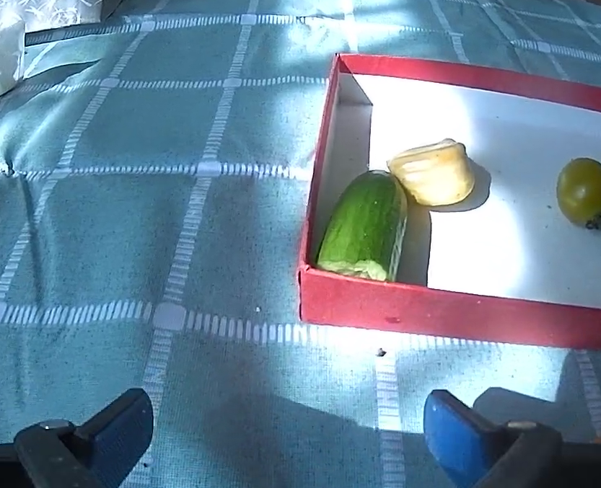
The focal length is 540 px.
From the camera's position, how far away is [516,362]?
20.9cm

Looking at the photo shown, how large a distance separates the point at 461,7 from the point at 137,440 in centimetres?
51.8

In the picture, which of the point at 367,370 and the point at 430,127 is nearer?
the point at 367,370

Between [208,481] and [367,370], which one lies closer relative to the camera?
[208,481]

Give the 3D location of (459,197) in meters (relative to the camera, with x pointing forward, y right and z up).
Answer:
(0.256, 0.078, 0.023)

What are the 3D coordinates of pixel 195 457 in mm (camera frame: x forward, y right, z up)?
(172, -36, -73)

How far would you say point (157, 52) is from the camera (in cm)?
40.3

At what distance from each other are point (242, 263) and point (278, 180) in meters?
0.06

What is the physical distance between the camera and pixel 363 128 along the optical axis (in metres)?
0.32

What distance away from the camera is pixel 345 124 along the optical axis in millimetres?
324

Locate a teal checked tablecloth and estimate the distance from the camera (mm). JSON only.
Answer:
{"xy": [133, 184], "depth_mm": 278}

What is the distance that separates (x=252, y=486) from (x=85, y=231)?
0.15 m

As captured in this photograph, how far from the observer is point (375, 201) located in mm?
226

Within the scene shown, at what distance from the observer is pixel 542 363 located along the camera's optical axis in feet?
0.68

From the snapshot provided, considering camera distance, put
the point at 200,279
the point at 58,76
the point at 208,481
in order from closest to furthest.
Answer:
the point at 208,481, the point at 200,279, the point at 58,76

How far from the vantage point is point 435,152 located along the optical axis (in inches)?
9.92

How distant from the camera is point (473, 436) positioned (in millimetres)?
103

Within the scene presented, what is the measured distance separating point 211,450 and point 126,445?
67mm
